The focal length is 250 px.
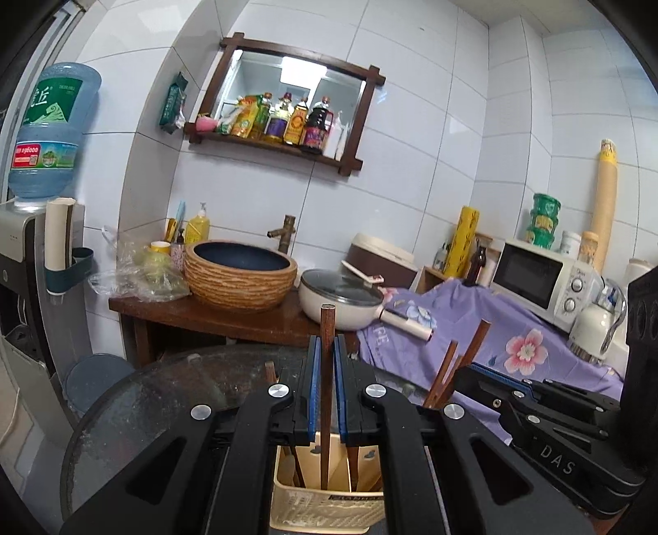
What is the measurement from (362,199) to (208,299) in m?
0.785

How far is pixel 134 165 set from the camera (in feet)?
1.758

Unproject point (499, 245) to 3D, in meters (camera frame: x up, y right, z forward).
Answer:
(0.144, 0.789, 0.964)

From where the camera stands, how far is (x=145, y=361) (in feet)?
2.086

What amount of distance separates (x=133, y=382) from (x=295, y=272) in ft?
1.903

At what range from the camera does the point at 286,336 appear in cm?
68.6

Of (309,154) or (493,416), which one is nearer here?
(493,416)

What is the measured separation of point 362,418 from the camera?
0.229 feet

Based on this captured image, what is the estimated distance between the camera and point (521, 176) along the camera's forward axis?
888 mm

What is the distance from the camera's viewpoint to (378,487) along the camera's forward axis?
0.216 m

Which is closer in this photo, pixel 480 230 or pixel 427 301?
pixel 427 301

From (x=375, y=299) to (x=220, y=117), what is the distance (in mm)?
973

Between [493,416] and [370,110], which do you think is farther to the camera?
[370,110]

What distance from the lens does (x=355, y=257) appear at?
0.994m

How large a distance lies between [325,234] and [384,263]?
0.318m

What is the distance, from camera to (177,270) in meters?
0.716

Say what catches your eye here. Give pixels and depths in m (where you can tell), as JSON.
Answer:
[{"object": "upright brown chopstick", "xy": [327, 338], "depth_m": 0.120}, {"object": "cream basket", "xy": [324, 512]}]

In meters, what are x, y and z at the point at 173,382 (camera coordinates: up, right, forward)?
(-0.202, -0.296, 0.386)
